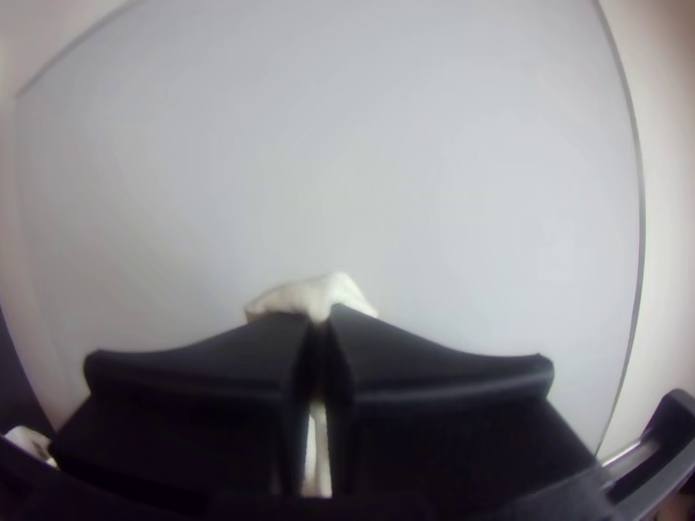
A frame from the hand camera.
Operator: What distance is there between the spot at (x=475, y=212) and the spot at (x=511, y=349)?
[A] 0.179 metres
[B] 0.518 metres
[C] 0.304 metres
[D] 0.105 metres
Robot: [C]
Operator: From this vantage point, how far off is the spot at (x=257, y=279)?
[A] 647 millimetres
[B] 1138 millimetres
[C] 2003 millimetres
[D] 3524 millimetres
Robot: [A]
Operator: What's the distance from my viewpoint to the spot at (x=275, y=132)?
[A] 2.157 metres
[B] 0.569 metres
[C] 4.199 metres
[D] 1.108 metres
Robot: [B]
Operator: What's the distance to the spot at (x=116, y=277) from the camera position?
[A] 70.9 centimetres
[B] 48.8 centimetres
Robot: [A]
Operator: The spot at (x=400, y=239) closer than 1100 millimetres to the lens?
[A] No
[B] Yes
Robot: [B]
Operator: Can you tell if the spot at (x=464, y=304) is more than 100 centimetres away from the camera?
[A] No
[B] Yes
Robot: [A]
